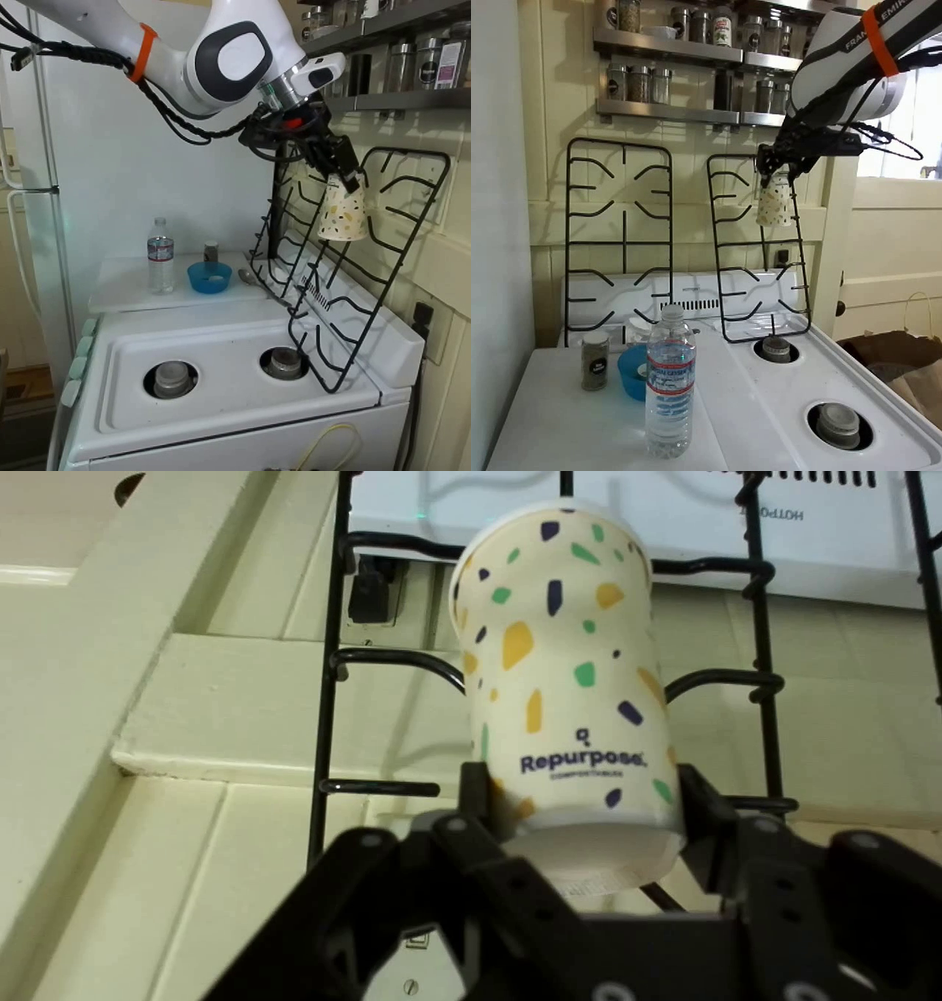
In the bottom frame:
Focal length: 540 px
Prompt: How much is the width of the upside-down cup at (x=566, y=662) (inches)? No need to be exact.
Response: 2 in.

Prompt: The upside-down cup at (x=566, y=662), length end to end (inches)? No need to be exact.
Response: 5 in.

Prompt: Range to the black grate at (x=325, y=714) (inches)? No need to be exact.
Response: 10 in.

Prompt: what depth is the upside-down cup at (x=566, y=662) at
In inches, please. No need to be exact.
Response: 6 in.

